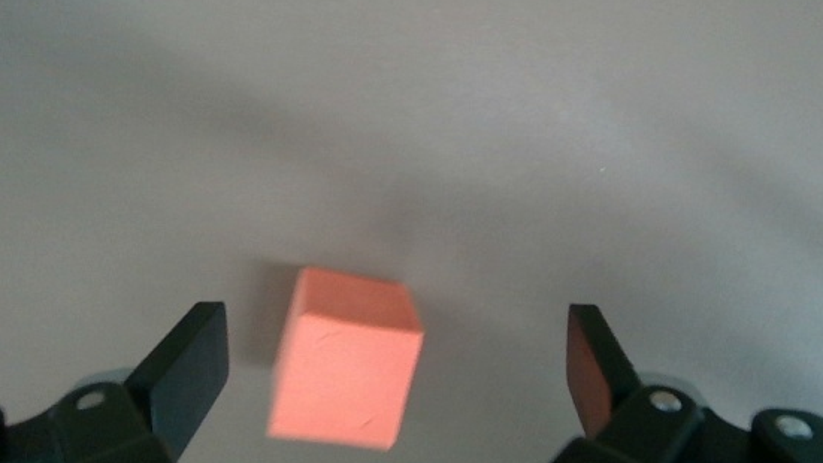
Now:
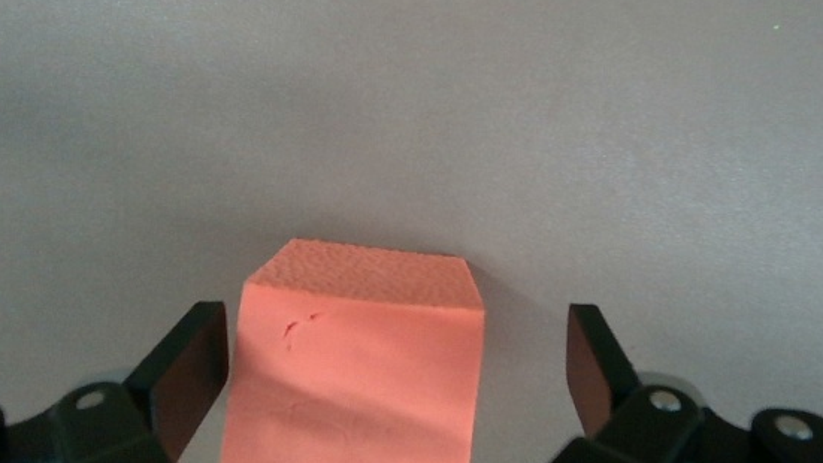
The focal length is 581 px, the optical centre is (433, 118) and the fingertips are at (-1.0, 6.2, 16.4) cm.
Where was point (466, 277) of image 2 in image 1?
[410, 303]
